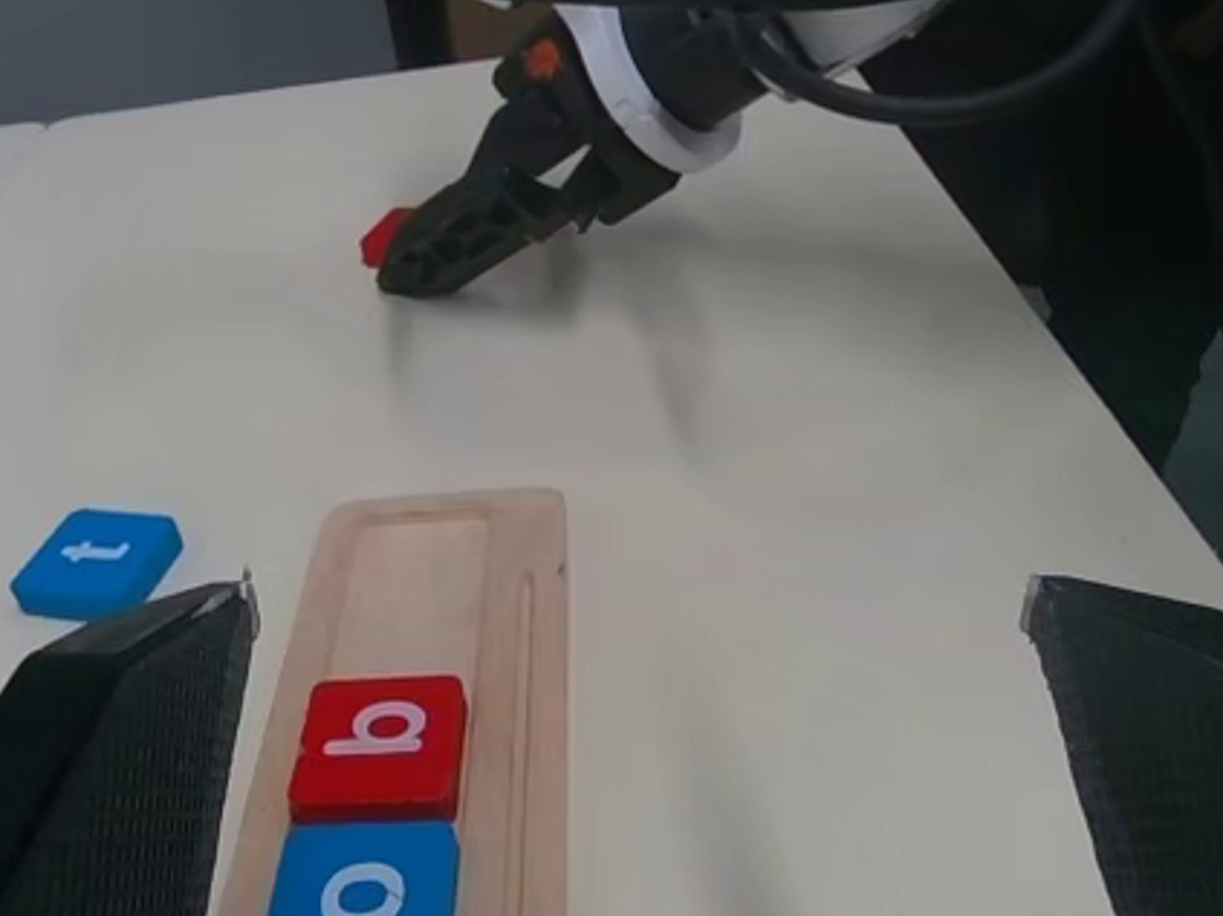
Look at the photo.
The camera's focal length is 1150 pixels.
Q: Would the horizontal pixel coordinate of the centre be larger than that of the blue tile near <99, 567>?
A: yes
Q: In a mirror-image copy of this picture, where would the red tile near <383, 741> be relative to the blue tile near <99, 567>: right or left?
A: left
